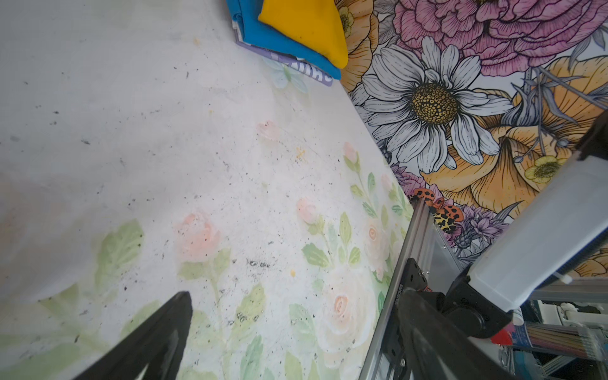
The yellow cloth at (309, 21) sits 38.3 centimeters from the gripper's fingertips.
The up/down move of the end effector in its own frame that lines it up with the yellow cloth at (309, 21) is 15.0 centimeters up.
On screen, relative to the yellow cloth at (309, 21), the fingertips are lower.
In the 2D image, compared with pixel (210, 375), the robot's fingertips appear higher.
